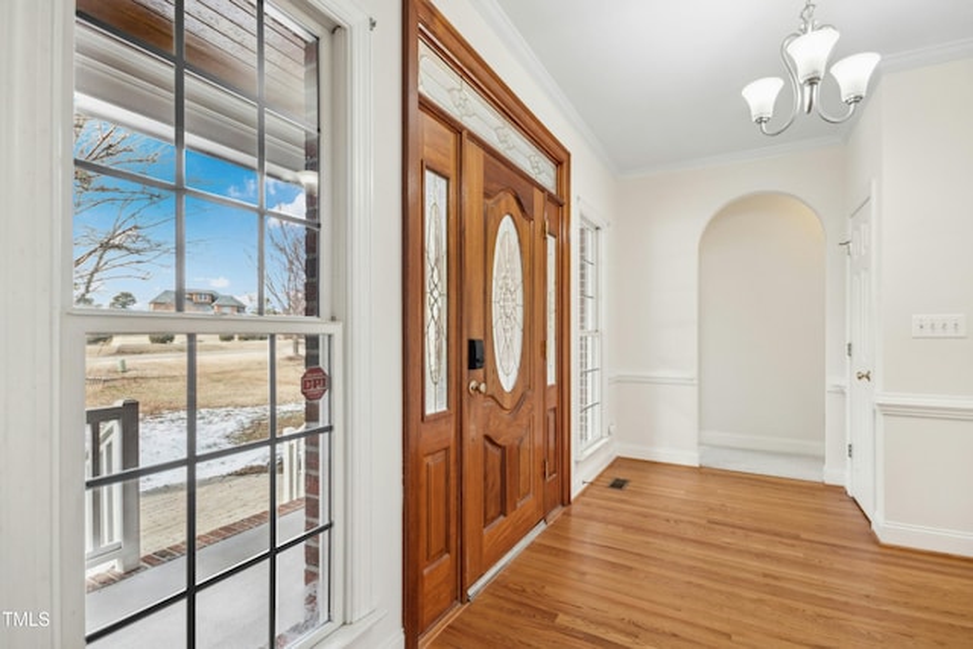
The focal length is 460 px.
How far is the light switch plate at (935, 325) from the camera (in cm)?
262.3
